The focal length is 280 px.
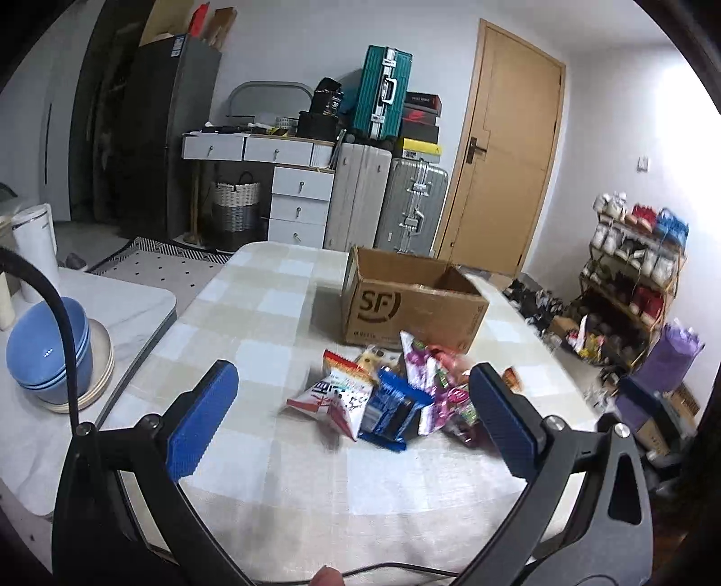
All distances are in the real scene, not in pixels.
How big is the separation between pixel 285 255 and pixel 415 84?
2221mm

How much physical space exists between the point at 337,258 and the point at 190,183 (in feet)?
6.294

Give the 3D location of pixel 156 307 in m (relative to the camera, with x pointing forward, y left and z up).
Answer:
(0.593, 0.526, -0.062)

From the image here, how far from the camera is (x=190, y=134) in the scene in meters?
1.567

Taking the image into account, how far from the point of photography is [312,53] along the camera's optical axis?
68.22 inches

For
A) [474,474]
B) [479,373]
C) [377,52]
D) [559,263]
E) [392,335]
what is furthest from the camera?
[559,263]

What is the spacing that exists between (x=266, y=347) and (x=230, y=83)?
8.234ft

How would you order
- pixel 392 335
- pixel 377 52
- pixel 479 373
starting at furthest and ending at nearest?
1. pixel 377 52
2. pixel 392 335
3. pixel 479 373

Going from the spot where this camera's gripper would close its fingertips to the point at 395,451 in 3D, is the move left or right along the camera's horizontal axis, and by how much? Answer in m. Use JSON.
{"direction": "right", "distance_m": 0.048}

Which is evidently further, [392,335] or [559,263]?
[559,263]

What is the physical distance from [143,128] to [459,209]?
9.419 ft

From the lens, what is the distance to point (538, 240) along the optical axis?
2537 millimetres

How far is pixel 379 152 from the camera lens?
1.679m

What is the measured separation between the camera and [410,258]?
0.574m

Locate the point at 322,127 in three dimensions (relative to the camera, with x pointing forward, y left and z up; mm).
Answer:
(1709, 224, 1092)

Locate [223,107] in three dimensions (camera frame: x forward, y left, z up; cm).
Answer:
(188.0, 116.0, 155.6)

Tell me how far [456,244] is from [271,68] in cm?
243.9

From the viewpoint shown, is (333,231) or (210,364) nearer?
(210,364)

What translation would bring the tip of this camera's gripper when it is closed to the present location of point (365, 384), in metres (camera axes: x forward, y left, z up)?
(0.183, -0.013, -0.085)

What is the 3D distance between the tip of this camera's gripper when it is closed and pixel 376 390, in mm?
210

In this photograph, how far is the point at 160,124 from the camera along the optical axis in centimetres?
137.5

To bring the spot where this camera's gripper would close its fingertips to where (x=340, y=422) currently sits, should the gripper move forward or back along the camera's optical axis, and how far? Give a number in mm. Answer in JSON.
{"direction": "forward", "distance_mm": 152}

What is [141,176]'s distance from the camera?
5.034 feet

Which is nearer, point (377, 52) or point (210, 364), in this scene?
point (210, 364)

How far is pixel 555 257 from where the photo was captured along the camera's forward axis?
88.09 inches

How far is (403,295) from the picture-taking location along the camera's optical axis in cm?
41.1

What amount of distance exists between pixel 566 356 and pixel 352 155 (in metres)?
1.700
